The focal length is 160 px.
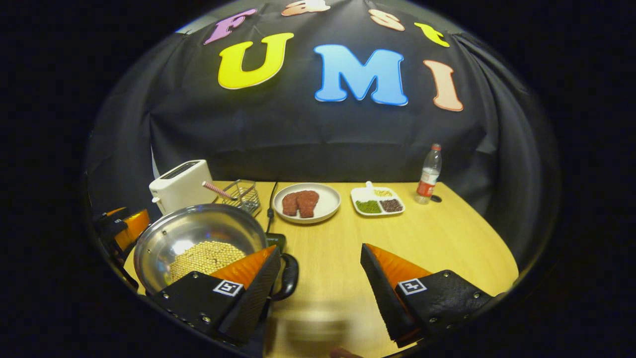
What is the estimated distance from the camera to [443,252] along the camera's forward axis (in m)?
0.26

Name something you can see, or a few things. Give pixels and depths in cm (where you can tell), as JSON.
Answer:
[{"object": "cooktop", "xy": [276, 240], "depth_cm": 28.4}, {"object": "pot", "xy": [198, 228]}, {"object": "divided dish", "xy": [377, 201], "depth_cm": 47.2}, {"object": "bottle", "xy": [428, 174], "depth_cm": 42.0}, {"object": "wire basket", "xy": [240, 194]}, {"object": "cable", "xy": [271, 199]}]

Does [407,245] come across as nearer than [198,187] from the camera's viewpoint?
Yes

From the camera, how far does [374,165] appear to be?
1.942ft

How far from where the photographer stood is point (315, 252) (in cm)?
32.2

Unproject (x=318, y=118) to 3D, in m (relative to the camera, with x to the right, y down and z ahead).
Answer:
(-0.003, -0.259, 0.527)

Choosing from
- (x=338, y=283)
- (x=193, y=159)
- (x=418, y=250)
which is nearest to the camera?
(x=338, y=283)

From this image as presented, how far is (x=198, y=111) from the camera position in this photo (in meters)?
0.48

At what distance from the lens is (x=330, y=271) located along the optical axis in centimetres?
27.3

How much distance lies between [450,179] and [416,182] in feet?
0.71

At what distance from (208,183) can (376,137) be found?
0.56 metres

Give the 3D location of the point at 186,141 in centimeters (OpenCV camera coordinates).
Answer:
(-64.3, -22.7, 54.8)

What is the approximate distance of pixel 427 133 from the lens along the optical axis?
0.51m

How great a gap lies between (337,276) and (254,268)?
227 millimetres

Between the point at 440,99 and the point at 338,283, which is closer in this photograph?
the point at 338,283

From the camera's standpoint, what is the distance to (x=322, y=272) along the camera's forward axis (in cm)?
27.2

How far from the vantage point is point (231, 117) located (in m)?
0.52

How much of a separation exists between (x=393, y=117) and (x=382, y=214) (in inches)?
15.71
